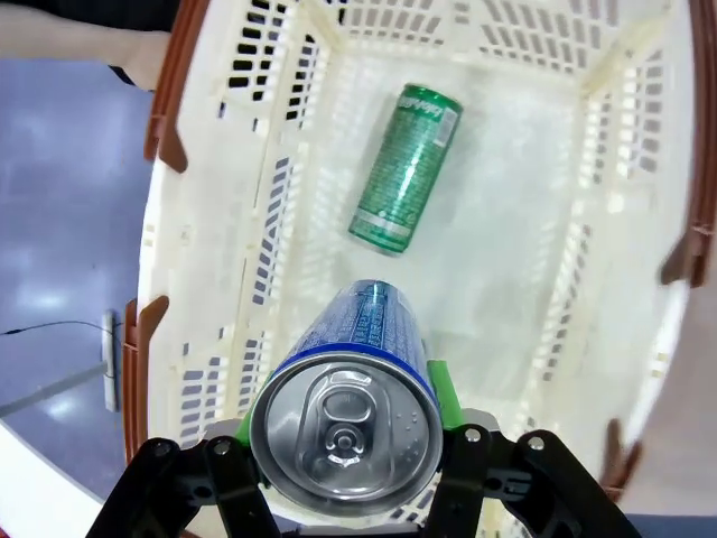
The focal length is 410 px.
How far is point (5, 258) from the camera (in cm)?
165.7
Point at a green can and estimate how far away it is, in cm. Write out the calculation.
Position in the image: (406, 167)
Endpoints: (376, 158), (435, 180)
Size in pixels = √((435 - 376)² + (180 - 158)²) = 63 px
Actual size ≈ 4.8 cm
Distance from the camera = focal length × actual size / size in pixels = 410 × 4.8 / 63 = 31.2 cm
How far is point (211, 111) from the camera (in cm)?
19.8
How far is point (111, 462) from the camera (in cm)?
163.2
